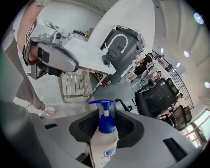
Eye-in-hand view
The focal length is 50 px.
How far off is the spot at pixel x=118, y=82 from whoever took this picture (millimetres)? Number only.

1518

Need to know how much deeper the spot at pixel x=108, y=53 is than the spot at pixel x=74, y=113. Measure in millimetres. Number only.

156

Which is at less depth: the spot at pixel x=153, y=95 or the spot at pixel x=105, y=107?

spot at pixel x=105, y=107

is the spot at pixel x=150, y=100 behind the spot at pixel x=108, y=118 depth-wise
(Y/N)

Y

